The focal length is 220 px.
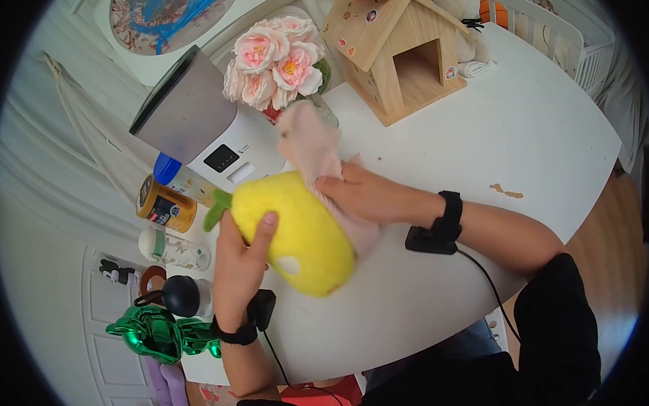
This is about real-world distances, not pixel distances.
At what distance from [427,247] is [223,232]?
0.252 m

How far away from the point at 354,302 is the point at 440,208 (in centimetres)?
20.3

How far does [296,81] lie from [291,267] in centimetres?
25.8

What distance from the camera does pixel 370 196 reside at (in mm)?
229

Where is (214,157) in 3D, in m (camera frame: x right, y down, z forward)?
(-0.217, -0.089, 0.385)

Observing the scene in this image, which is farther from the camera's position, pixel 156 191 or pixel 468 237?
pixel 156 191

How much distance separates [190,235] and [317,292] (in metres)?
0.505

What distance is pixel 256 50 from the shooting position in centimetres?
25.1

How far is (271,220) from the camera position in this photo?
0.244 m

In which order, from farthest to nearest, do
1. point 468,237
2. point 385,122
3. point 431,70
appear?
point 431,70
point 385,122
point 468,237

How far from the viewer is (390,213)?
22.7 cm

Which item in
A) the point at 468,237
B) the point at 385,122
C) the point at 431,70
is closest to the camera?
the point at 468,237

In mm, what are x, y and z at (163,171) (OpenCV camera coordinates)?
(-367, -68, 393)

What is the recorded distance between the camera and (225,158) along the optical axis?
1.297 feet

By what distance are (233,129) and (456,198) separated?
36.8 centimetres

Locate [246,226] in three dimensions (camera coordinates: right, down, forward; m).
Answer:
(-0.092, 0.028, 0.244)

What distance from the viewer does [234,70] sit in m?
0.275

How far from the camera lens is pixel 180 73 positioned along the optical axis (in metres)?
0.231

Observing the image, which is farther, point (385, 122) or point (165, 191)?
point (165, 191)

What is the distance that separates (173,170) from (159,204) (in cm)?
14.3

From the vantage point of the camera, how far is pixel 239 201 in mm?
246

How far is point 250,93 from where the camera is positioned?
30.7 centimetres
